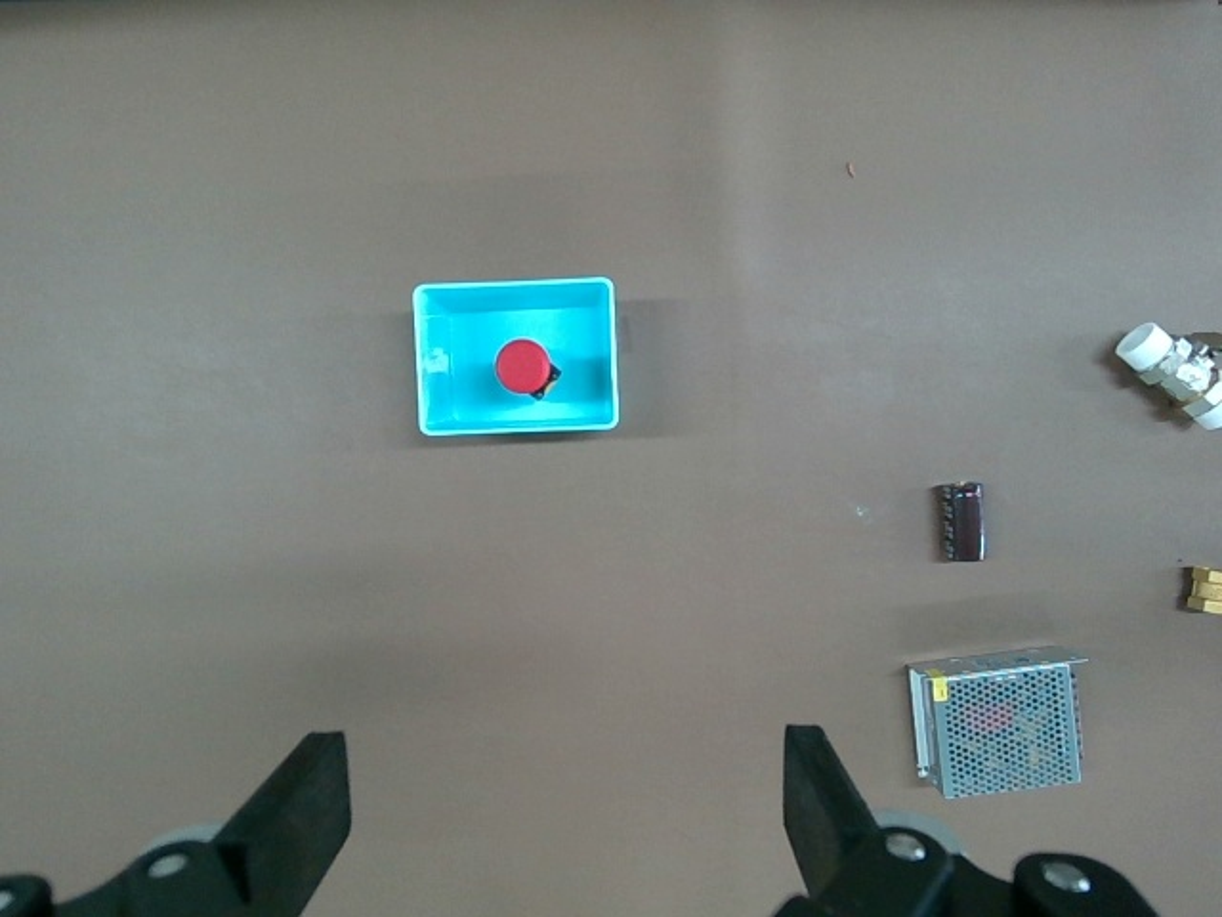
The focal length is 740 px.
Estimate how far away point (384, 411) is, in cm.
60.2
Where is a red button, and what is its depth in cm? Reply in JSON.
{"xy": [524, 363], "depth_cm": 52.2}
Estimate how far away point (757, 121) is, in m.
0.588
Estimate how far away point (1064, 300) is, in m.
0.593
